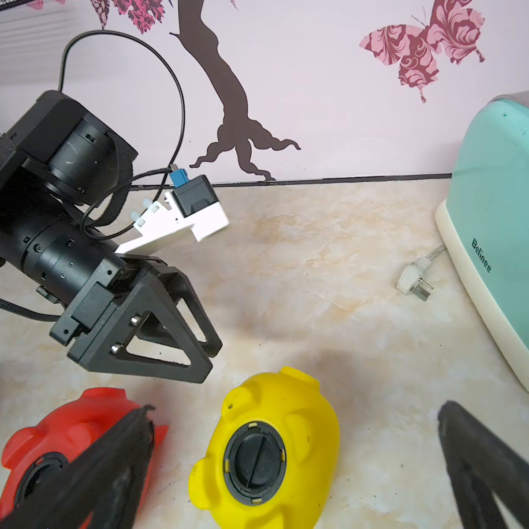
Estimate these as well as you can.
A straight line from the black plug at (253, 462) to the red pig at (74, 417) would be 0.16 meters long.
In reality, the black plug at (253, 462) is 0.05 meters wide.
